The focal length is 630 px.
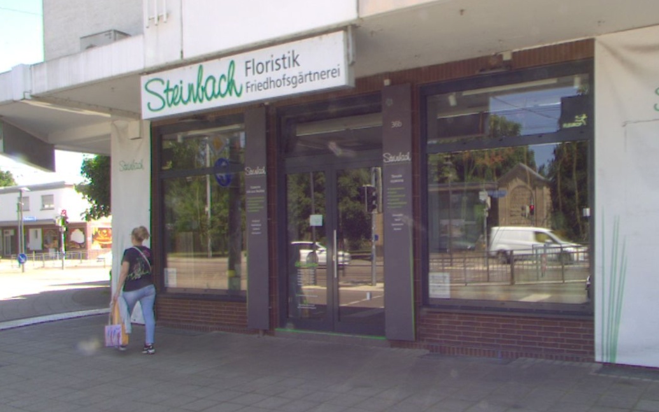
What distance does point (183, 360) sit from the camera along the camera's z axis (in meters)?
7.62

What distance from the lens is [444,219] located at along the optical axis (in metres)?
8.05

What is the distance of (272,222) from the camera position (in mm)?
8909

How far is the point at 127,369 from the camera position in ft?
24.4

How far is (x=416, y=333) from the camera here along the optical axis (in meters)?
7.40

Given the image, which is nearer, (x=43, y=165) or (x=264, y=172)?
(x=264, y=172)

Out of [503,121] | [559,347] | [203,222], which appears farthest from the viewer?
[203,222]

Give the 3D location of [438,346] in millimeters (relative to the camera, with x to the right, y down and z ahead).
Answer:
(1286, 1599, 7205)

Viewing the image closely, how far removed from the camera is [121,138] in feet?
36.0

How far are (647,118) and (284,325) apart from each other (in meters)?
5.29

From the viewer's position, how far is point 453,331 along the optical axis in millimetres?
7204

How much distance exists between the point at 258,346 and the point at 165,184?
3.63 m

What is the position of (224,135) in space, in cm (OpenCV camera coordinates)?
(-177, -114, 1120)

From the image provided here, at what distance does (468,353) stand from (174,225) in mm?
5763

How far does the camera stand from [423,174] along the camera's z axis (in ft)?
25.0

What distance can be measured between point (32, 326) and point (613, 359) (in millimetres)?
9530

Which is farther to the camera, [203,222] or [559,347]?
[203,222]

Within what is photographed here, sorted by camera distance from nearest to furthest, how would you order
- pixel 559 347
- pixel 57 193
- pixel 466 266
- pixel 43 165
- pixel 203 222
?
pixel 559 347 < pixel 466 266 < pixel 203 222 < pixel 43 165 < pixel 57 193

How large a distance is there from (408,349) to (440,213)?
1.77m

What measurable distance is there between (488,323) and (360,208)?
808cm

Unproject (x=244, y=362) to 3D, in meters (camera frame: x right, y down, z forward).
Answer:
(-0.98, 1.76, 7.35)

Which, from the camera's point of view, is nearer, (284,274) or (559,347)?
(559,347)

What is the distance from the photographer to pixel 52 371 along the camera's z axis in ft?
24.8
